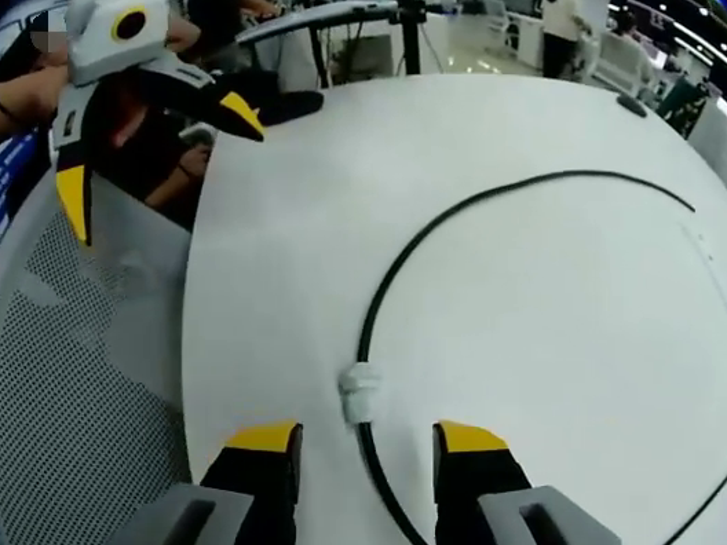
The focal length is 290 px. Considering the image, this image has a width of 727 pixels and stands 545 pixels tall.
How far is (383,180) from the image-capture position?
265 mm

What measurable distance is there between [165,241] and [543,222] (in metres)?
0.353

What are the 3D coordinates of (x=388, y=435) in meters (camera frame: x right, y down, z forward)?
(0.015, 0.090, 0.144)

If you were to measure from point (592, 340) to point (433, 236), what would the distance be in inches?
5.84

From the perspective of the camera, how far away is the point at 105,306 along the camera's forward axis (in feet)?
0.541

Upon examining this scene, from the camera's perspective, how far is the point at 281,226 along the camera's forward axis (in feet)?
0.803

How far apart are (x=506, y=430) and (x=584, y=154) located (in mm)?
359

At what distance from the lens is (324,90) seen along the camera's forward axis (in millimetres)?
433

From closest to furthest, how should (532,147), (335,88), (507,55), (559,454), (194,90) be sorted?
(559,454)
(194,90)
(532,147)
(335,88)
(507,55)

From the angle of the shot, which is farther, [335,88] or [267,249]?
[335,88]

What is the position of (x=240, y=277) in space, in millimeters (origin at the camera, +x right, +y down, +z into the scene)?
(-98, 3, 217)

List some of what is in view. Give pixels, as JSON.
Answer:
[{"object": "white cable gland", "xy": [357, 398]}, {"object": "black cable", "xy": [371, 318]}]

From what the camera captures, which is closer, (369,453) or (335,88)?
(369,453)

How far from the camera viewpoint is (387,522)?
0.114 m

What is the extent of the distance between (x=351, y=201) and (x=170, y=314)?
0.629ft

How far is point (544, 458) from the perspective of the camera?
12.1 cm

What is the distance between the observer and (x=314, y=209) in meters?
0.251

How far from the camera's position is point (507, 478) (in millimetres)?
61
